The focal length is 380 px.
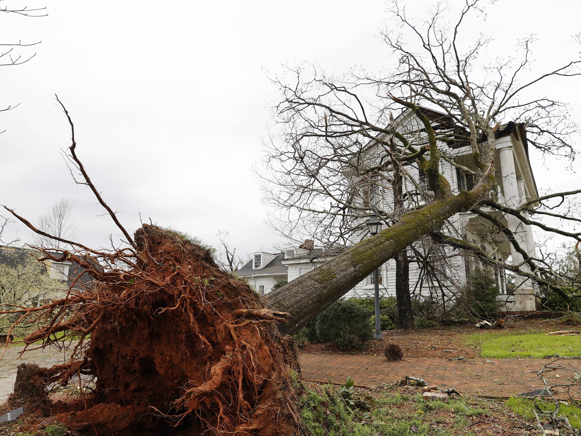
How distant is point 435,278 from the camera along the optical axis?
13.0 m

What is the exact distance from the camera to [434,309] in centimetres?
1470

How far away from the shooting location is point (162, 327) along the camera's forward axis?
11.1 feet

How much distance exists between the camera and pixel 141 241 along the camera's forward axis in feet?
12.2

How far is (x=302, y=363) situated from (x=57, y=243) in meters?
6.52

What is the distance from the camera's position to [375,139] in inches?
430

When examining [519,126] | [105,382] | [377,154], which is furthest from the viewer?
[519,126]

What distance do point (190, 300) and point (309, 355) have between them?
7.62 meters

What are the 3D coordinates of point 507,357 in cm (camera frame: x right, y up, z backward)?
(464, -300, -811)

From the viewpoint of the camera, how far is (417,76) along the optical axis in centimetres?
1191

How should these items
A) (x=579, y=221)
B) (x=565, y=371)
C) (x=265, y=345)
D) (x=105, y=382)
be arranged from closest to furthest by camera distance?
(x=265, y=345)
(x=105, y=382)
(x=565, y=371)
(x=579, y=221)

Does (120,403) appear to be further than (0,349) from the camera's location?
No

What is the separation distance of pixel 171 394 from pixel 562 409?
4.41 m

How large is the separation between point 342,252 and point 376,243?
3903 millimetres

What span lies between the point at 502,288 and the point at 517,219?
299 cm

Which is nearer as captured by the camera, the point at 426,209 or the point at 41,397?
the point at 41,397

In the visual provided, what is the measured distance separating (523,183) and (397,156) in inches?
567

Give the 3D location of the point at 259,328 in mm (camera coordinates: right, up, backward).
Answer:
(-266, -940, -3156)

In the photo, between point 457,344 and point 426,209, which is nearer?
point 426,209

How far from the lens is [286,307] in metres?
4.85

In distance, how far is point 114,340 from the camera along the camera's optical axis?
3455 millimetres

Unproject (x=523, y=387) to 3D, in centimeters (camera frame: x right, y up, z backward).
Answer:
(342, -250, -558)

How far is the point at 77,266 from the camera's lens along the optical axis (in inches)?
126
